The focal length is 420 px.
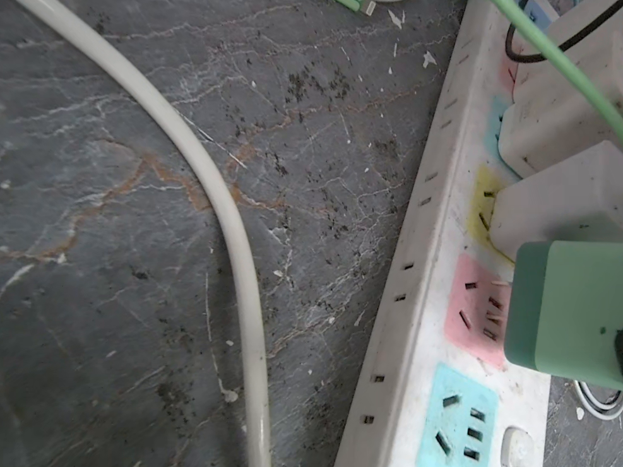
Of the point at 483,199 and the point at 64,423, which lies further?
the point at 483,199

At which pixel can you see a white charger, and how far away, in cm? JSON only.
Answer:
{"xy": [575, 204], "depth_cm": 13.2}

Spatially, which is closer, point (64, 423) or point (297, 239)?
point (64, 423)

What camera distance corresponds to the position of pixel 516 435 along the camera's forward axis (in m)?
0.14

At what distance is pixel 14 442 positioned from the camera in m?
0.12

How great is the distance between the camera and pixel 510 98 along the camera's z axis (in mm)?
196

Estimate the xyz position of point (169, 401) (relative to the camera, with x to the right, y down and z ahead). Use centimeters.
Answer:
(-3.9, 4.6, 13.2)

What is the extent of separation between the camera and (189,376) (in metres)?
0.14

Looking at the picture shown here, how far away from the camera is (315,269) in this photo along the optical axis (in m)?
0.16

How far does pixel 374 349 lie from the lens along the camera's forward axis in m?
0.15

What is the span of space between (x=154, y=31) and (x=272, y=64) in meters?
0.04

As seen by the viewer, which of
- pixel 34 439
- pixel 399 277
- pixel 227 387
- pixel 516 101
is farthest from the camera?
pixel 516 101

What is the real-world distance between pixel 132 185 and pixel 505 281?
13.7 cm

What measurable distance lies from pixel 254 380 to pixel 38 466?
0.05m

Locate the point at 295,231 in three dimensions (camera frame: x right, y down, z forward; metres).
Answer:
(-0.004, 0.000, 0.163)

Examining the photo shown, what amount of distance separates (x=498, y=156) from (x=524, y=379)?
0.301 ft

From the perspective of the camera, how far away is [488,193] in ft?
0.56

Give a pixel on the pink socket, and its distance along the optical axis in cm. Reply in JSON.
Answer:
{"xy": [474, 308], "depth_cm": 15.2}

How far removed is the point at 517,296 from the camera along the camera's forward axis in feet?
0.43
